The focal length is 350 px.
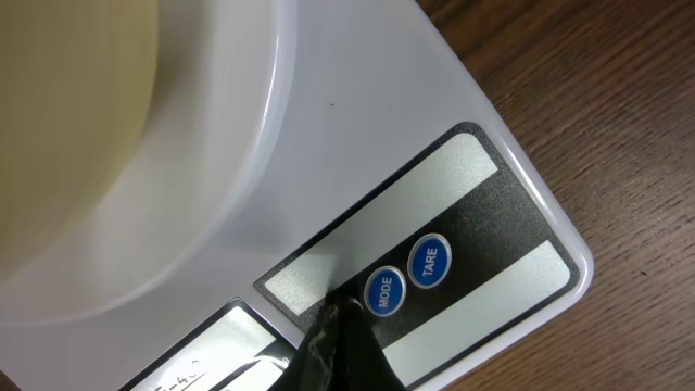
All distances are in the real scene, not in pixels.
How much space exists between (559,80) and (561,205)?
0.036 m

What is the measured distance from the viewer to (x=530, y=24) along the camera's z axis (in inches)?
3.78

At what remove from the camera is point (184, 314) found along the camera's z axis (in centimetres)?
9.6

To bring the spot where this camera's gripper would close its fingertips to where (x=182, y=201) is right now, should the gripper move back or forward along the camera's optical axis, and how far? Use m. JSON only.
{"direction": "back", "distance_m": 0.021}

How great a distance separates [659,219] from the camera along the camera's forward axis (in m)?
0.103

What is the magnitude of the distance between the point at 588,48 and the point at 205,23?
0.098 meters

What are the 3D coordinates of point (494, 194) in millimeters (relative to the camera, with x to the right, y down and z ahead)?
(36, 0, 86)

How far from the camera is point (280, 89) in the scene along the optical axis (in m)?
0.072

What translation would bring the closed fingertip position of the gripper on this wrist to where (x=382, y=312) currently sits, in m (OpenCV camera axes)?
(0.010, -0.002, 0.000)

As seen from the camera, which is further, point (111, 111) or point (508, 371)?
point (508, 371)

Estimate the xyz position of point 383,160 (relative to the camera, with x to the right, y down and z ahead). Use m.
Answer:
(0.009, -0.008, 0.084)

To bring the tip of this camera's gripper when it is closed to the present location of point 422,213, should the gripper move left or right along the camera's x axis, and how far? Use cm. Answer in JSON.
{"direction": "right", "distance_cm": 1.9}

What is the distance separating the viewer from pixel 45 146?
7.9cm

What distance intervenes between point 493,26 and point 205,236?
0.304ft

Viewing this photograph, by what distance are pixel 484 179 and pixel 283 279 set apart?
57 mm

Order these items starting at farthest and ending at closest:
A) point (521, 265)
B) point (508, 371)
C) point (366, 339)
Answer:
point (508, 371) → point (521, 265) → point (366, 339)

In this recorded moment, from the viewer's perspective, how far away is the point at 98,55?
0.075m

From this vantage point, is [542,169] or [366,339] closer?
[366,339]

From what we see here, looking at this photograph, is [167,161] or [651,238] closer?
[167,161]

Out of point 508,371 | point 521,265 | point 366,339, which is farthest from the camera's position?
point 508,371

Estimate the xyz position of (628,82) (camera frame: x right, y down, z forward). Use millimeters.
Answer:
(78, -32, 97)

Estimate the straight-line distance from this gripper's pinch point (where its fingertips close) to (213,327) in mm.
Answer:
36

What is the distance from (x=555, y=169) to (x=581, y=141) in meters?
0.010

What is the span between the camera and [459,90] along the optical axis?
8.0 cm

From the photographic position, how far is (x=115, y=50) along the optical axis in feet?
0.243

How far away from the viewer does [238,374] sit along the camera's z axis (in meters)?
0.101
